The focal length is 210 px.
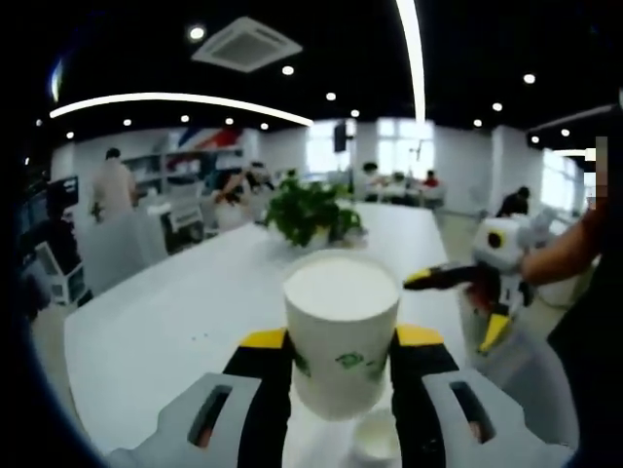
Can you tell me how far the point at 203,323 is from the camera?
44.1cm

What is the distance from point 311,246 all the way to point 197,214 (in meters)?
2.392

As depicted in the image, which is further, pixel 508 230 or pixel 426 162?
pixel 426 162

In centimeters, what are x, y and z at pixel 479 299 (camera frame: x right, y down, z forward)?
(23.1, 9.4, 25.6)

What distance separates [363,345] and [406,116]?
591.9 cm

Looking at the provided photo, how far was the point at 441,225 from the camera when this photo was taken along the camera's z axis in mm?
3951

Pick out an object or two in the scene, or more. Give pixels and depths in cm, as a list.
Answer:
- raised paper cup (341, 327): 6.8 cm
- potted plant (310, 210): 71.5 cm

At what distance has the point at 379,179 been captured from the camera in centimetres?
395.2

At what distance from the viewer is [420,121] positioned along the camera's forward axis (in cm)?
436.0

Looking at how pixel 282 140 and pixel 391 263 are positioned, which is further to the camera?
pixel 282 140

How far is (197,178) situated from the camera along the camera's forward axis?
166.15 inches

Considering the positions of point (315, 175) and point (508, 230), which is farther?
point (315, 175)

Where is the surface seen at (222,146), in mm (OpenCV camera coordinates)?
(-3032, -2555, 4728)

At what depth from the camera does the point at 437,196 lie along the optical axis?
3242mm

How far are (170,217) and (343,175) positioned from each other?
14.393 ft

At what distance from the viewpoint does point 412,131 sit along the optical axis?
15.257 ft

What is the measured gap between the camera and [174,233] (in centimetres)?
220.2

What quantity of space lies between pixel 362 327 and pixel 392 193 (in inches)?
134.40
